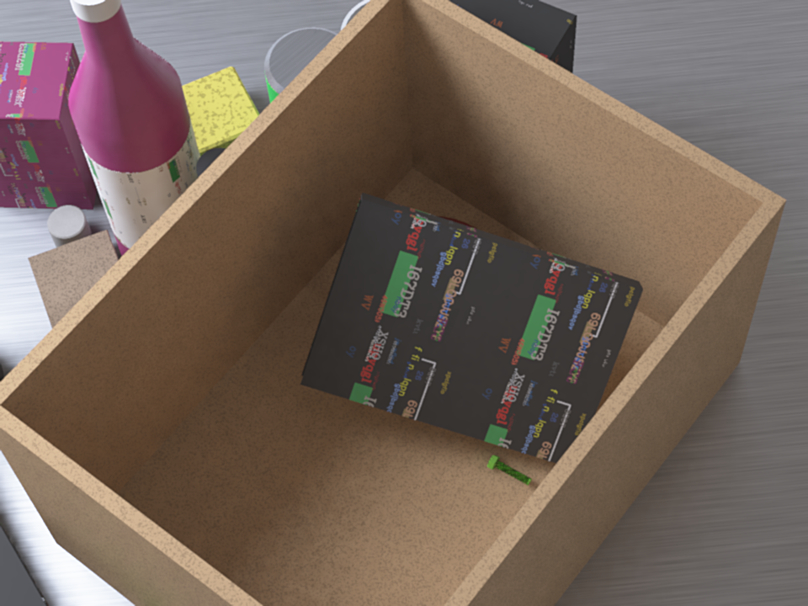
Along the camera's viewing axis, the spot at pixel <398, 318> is 46.1 inches out.
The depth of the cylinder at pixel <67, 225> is 51.4 inches.
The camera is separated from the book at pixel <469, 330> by 46.2 inches.
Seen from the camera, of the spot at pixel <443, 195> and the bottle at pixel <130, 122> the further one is the spot at pixel <443, 195>.
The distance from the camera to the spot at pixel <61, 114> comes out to 48.7 inches.
